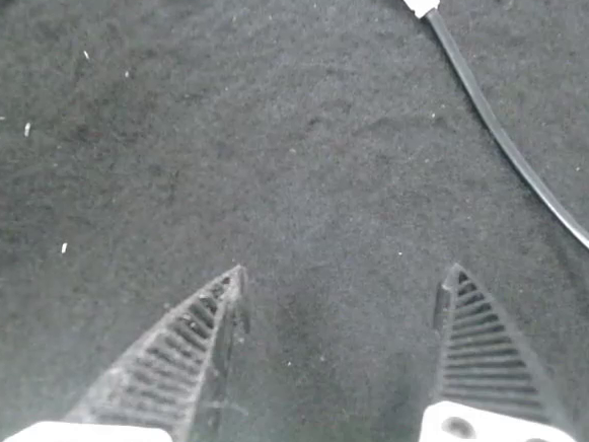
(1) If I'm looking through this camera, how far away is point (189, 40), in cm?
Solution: Estimated at 15.6 centimetres.
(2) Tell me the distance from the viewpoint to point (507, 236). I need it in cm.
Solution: About 16.3 centimetres from the camera.
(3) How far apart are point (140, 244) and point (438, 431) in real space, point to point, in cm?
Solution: Looks like 10.4 centimetres.
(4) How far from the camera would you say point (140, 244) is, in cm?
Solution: Somewhere near 14.5 centimetres.
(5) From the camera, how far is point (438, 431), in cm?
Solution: Roughly 7.5 centimetres from the viewpoint.
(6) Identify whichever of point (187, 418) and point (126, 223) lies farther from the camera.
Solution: Farther: point (126, 223)
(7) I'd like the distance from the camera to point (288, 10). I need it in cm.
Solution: About 16.3 centimetres from the camera.
